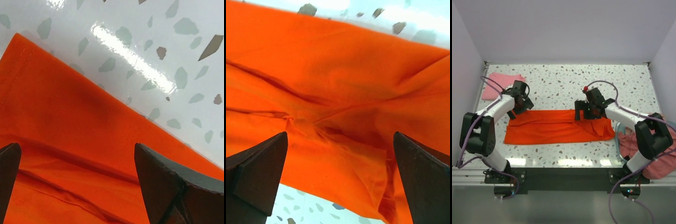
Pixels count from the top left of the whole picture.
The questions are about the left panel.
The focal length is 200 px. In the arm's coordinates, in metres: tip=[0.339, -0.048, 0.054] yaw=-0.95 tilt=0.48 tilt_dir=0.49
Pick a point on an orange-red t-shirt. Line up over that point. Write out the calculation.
Orange-red t-shirt: at (69, 118)
Going straight down, the gripper lands at: (75, 125)
Offset right in the image ≈ -0.005 m
Offset up in the image ≈ 0.006 m
Image right, in the arm's axes = (cos(yaw), sin(yaw)) = (cos(-0.95), sin(-0.95)) = (0.582, -0.813)
Image up, in the arm's axes = (-sin(yaw), cos(yaw)) = (0.813, 0.582)
Move = offset right × image right + offset up × image up = -0.005 × (0.582, -0.813) + 0.006 × (0.813, 0.582) = (0.002, 0.008) m
Target = tip + move = (0.339, -0.048) + (0.002, 0.008) = (0.341, -0.040) m
Length of the move = √(0.002² + 0.008²) = 0.008 m
Lined up before moving (within 0.02 m)? 0.008 < 0.02, so yes
